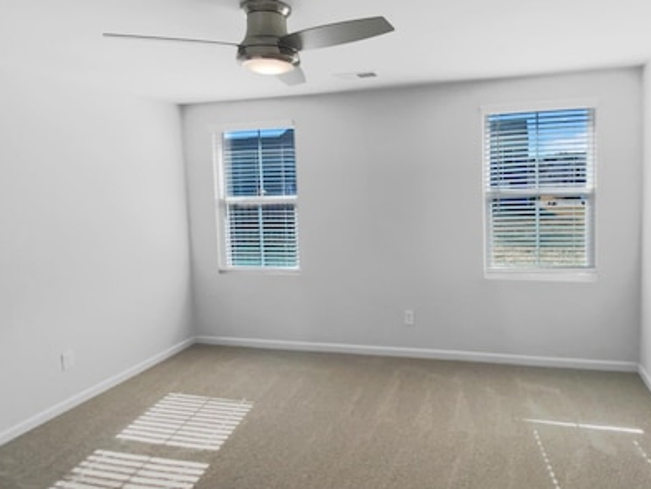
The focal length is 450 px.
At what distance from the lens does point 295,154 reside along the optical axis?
13.8ft

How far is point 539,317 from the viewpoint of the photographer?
3.45m

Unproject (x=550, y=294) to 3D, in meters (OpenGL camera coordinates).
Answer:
(1.85, -0.41, -3.39)

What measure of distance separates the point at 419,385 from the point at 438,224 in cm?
132

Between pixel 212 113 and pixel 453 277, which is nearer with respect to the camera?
pixel 453 277

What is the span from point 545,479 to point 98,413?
2.96 meters

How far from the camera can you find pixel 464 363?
145 inches

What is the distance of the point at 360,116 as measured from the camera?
3.88m

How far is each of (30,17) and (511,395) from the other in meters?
3.55

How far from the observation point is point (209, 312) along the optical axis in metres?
4.72

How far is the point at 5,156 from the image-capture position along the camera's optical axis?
10.3 ft

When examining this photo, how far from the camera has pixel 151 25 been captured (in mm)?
2414

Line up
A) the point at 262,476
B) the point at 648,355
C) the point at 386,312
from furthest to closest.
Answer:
the point at 386,312 > the point at 648,355 > the point at 262,476

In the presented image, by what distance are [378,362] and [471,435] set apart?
1328 millimetres

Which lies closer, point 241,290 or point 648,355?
point 648,355

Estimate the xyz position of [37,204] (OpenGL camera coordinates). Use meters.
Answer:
(-1.89, 0.27, -3.33)

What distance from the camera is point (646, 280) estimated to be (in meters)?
2.98

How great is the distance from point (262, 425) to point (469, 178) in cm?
242

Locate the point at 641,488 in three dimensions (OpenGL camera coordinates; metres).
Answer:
(1.57, -1.21, -1.99)

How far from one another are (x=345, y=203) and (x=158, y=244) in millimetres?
1743

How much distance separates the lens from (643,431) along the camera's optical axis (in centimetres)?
245

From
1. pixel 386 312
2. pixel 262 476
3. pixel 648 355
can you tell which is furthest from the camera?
pixel 386 312

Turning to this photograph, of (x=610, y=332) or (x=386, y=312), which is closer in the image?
(x=610, y=332)
